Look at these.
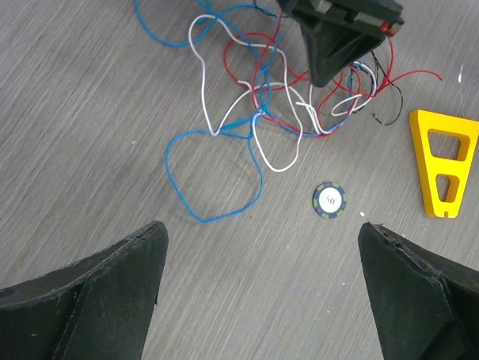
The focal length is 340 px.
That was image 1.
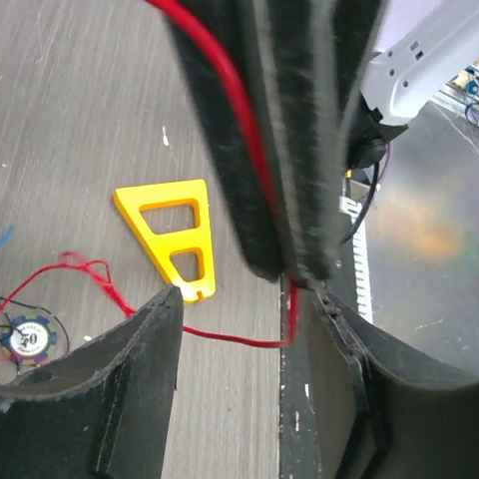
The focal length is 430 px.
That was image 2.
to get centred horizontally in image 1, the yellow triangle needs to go left.
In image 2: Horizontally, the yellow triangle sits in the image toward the left.
